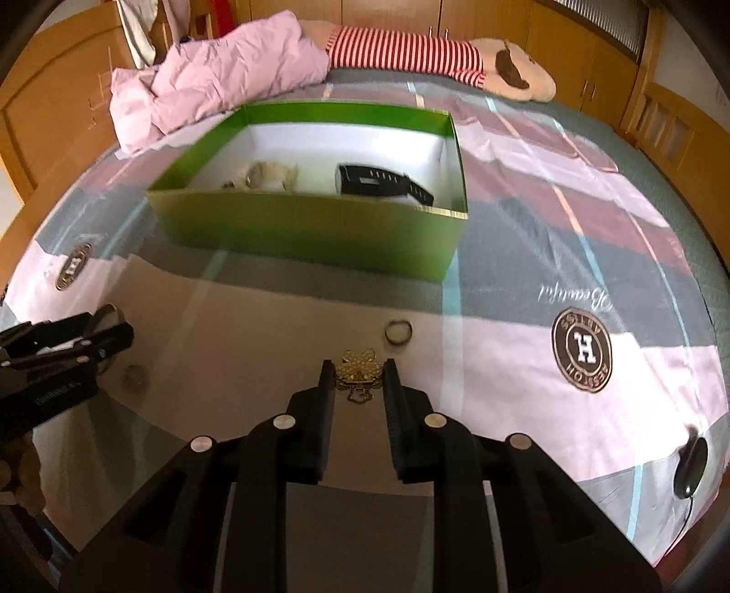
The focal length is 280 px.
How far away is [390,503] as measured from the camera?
0.136 m

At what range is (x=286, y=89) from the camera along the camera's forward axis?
0.513m

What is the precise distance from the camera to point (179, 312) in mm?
207

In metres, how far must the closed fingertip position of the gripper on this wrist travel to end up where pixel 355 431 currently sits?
0.059

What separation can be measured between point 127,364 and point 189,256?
0.402 ft

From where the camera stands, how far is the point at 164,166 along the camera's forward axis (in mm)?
349

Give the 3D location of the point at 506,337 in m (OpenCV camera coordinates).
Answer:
(0.114, 0.032, 0.199)

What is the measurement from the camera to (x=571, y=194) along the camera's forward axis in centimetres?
32.5

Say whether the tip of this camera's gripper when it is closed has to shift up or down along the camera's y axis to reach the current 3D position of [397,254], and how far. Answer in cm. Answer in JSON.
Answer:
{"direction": "up", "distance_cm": 6.8}

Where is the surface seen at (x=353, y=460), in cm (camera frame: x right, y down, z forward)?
(-0.5, 10.0, 15.2)

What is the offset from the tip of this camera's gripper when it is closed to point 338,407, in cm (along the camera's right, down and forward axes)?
(-1.6, 3.5, 4.2)

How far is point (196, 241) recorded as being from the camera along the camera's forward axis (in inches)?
9.37

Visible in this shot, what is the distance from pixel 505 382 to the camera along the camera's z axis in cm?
17.9

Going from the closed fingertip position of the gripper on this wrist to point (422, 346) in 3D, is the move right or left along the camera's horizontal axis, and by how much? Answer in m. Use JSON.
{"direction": "right", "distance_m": 0.042}

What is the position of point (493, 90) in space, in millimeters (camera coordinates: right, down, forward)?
(413, -644, 625)

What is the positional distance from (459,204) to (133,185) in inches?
19.31

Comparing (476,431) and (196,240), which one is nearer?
(476,431)

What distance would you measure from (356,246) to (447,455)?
0.551ft

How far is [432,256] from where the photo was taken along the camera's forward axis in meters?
0.202

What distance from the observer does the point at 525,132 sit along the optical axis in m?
0.451

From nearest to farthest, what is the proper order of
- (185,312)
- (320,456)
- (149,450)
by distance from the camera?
(320,456) < (149,450) < (185,312)

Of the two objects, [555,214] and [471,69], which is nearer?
[555,214]

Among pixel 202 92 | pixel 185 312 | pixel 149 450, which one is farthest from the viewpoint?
pixel 202 92

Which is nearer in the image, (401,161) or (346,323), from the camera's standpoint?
(346,323)

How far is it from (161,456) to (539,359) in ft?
0.975

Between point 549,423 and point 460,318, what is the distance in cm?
11.1

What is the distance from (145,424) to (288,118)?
1.234ft
